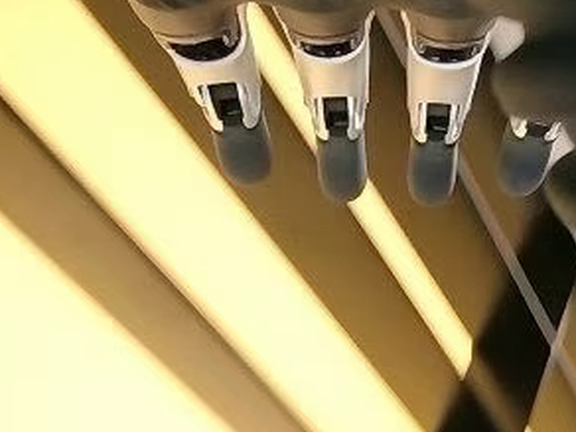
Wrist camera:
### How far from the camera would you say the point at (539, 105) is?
2.8 inches.

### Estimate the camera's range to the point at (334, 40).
Looks like 6.0 inches.

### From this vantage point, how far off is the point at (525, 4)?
2.6 inches.

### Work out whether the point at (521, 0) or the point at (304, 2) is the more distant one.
I'd go with the point at (304, 2).

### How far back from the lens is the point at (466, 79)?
Around 6.5 inches.

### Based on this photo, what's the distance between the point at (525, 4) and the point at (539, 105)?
They're about 0.4 inches apart.

